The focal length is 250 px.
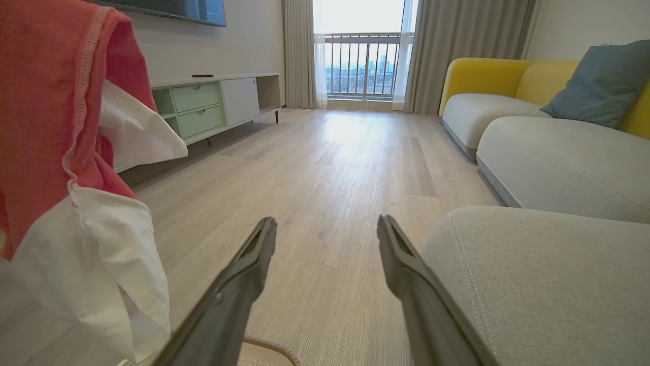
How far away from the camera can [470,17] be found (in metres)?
2.821

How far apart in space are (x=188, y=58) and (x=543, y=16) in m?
3.384

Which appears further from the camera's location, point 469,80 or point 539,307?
point 469,80

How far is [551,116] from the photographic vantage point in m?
1.385

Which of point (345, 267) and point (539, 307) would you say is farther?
point (345, 267)

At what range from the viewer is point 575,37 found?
1.975m

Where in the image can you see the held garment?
(56, 132)

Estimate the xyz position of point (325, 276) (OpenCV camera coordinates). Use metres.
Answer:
(0.005, 0.291, 0.777)

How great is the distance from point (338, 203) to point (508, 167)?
30.35 inches

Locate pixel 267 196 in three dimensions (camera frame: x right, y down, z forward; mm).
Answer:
(-278, 69, 1242)

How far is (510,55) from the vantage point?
2.887m

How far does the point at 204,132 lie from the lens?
1645mm

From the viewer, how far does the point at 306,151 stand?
1.885m

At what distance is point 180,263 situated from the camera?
2.735ft

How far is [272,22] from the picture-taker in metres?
2.951

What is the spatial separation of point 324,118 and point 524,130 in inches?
83.74

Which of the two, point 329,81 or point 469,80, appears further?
point 329,81

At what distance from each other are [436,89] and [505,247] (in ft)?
10.842
